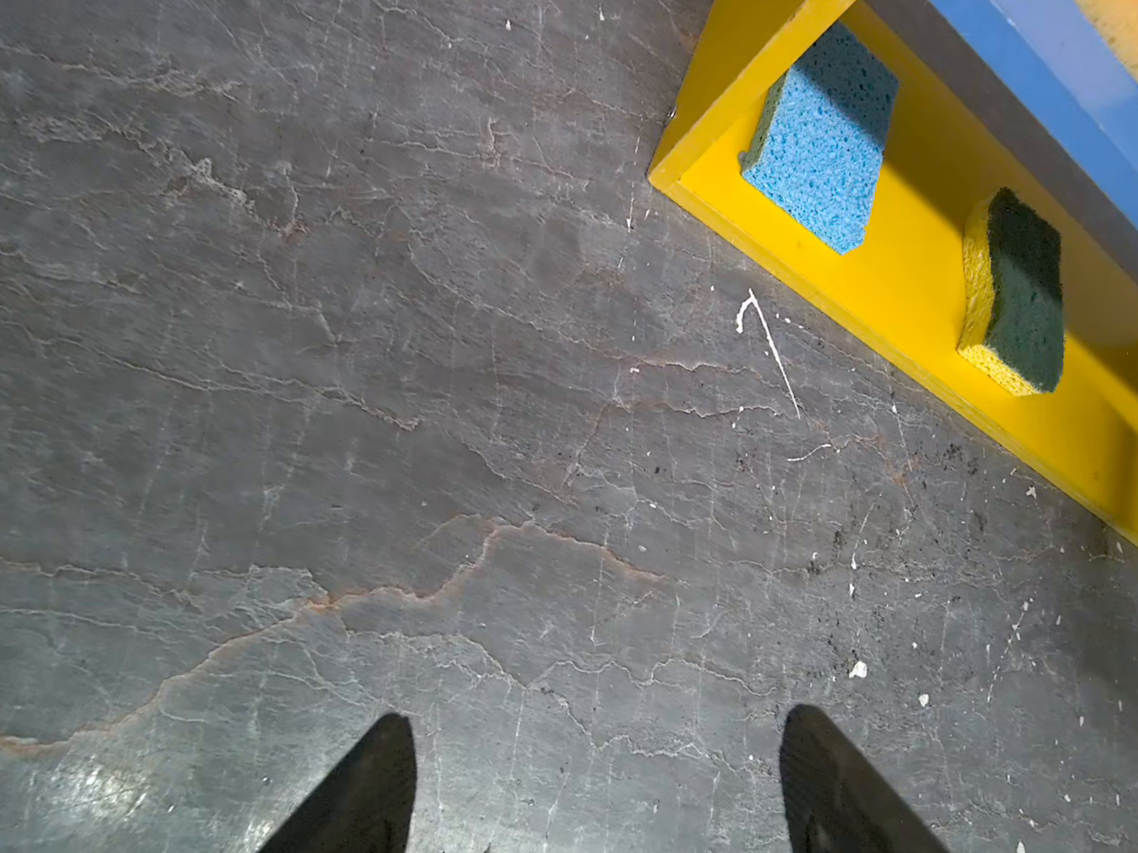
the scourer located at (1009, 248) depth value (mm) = 351
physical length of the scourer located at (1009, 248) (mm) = 117
